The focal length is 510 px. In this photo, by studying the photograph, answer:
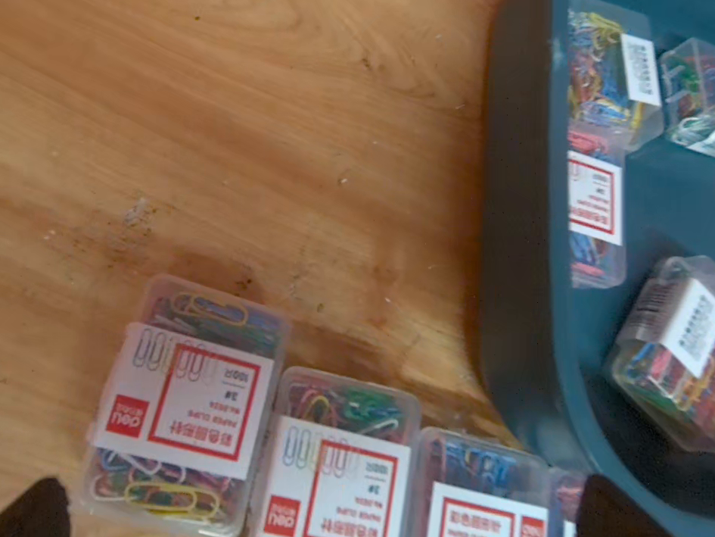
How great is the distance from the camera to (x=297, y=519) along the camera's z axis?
16.6cm

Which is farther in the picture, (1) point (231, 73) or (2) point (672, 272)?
(2) point (672, 272)

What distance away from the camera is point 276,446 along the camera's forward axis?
16.8 cm

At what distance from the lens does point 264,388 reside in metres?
0.170

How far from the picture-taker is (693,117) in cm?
27.2

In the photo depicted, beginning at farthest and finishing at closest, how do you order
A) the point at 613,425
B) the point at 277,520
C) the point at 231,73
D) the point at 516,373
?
1. the point at 613,425
2. the point at 231,73
3. the point at 516,373
4. the point at 277,520

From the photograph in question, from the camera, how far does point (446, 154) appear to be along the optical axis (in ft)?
0.796

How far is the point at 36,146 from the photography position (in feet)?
0.588

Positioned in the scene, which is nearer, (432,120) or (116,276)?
(116,276)

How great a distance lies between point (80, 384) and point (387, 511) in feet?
0.365

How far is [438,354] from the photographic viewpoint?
0.223m

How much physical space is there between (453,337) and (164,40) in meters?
0.172

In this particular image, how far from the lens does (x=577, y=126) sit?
0.244m

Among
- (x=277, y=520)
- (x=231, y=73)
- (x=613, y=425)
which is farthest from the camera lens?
(x=613, y=425)

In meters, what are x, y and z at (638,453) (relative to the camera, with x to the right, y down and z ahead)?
(0.123, 0.075, 0.244)

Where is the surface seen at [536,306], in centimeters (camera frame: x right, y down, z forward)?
(5.7, 1.0, 17.1)

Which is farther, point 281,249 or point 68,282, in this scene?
point 281,249

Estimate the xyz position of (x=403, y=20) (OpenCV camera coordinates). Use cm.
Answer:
(2.3, -11.7, 24.8)

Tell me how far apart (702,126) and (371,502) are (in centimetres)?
24.6

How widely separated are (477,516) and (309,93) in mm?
169

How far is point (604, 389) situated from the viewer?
0.245 meters

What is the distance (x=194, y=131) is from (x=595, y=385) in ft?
0.673

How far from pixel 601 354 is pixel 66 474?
225mm
